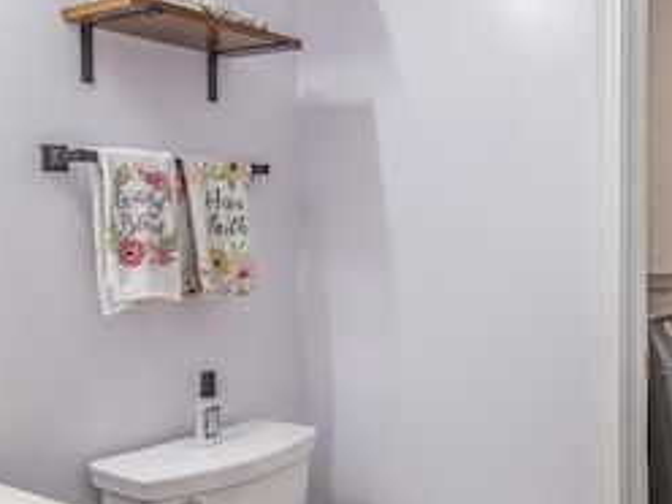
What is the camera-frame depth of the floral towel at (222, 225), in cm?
165.8
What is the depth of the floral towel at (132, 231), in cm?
151.1
